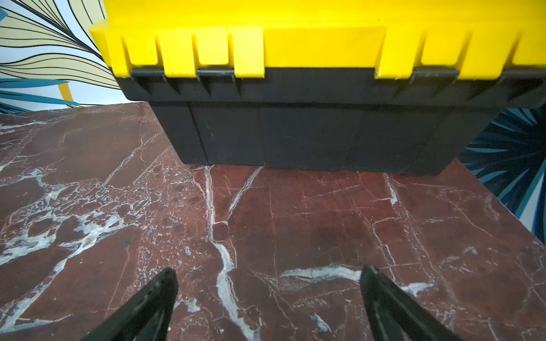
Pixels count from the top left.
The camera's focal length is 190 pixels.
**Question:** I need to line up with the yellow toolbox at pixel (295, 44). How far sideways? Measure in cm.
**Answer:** 1.7 cm right

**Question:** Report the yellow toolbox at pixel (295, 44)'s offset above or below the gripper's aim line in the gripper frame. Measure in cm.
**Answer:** 10.0 cm up

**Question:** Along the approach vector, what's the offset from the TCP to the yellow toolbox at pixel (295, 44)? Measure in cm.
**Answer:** about 9.3 cm

